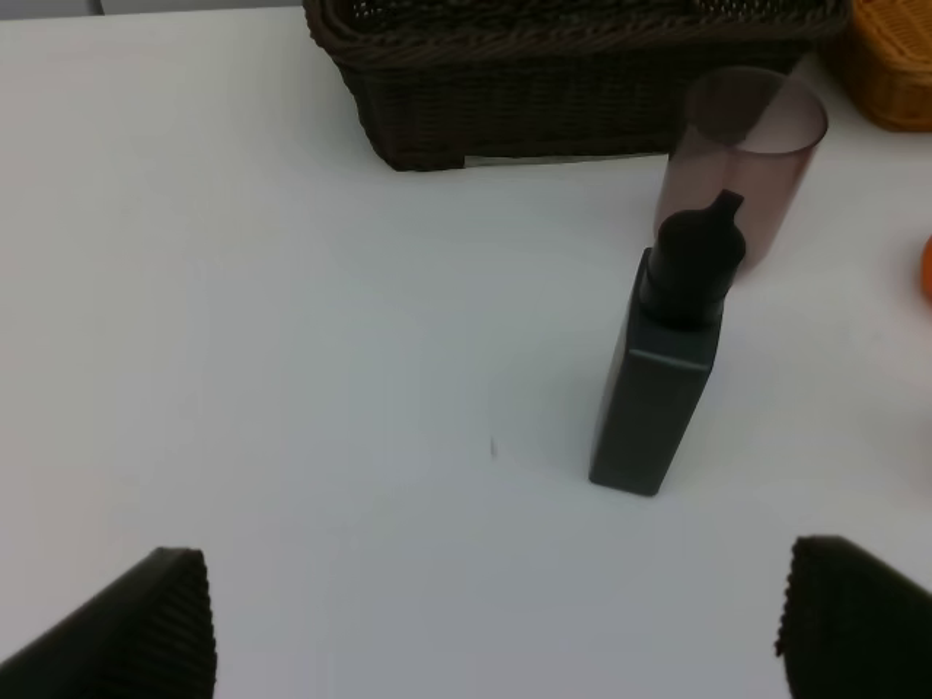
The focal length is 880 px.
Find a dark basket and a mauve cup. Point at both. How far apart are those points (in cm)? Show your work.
Dark basket: pixel (455, 80), depth ≈ 47.0 cm
Mauve cup: pixel (755, 127), depth ≈ 46.4 cm
Gap across the image ≈ 15.9 cm
Depth gap = 47.0 − 46.4 = 0.6 cm
Total distance = √(gap across the image² + depth gap²) = √(15.9² + 0.6²) = 15.9 cm
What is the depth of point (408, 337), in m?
0.461
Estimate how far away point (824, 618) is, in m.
0.109
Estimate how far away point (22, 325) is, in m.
0.451
